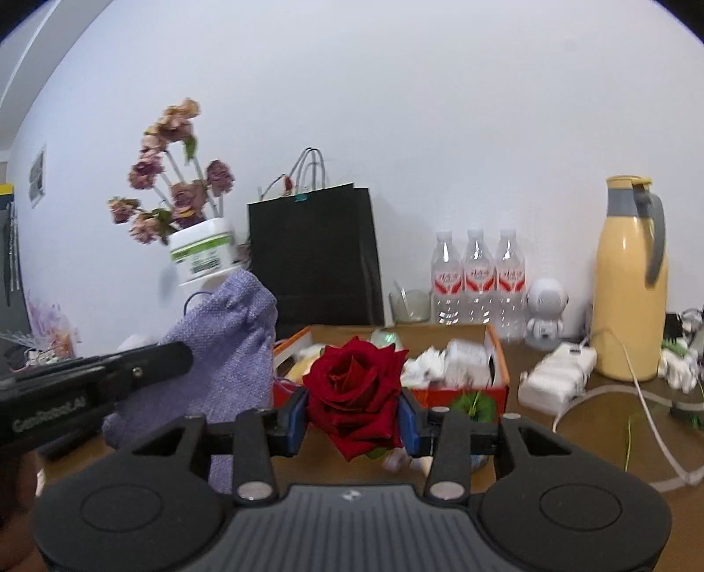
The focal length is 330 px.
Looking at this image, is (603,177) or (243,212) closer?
(603,177)

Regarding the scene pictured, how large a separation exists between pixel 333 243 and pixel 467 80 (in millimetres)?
444

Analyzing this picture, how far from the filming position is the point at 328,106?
61.1 cm

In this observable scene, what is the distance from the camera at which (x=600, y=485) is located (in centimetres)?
4.6

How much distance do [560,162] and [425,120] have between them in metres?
0.29

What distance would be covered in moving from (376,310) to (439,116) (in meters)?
0.42

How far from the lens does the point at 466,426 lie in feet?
0.28

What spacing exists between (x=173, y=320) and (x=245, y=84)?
0.74m

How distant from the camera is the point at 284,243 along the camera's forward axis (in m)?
0.63

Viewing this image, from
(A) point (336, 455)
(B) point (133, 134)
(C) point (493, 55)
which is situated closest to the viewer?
(A) point (336, 455)

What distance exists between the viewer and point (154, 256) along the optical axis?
0.90 meters

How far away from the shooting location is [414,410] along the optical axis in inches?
4.24

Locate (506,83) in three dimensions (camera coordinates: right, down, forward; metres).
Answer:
(0.308, -0.470, 0.482)

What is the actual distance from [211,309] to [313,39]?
74.3cm

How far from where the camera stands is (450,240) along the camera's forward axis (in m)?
0.60

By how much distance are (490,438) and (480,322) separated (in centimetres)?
55.8

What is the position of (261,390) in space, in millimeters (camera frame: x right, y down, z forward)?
(-63, 50, 214)

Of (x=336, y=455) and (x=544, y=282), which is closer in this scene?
(x=336, y=455)

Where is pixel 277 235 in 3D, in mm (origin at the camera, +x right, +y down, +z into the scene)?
(-151, -162, 628)

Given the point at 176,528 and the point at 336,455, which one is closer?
the point at 176,528

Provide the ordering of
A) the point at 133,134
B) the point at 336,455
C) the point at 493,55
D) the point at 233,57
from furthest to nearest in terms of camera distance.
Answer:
the point at 133,134
the point at 233,57
the point at 493,55
the point at 336,455

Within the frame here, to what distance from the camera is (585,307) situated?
1.846 ft

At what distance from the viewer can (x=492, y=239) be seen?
594mm
